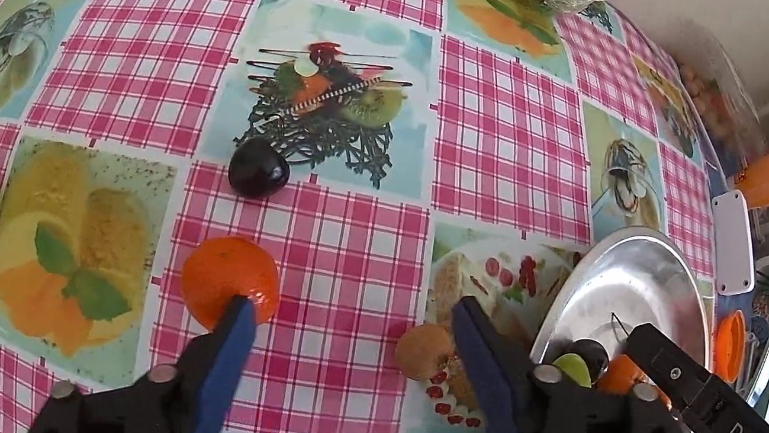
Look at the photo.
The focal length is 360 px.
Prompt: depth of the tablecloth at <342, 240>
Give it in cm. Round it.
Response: about 17 cm

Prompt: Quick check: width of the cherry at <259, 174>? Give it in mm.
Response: about 27 mm

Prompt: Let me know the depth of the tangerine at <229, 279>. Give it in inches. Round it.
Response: about 5 in

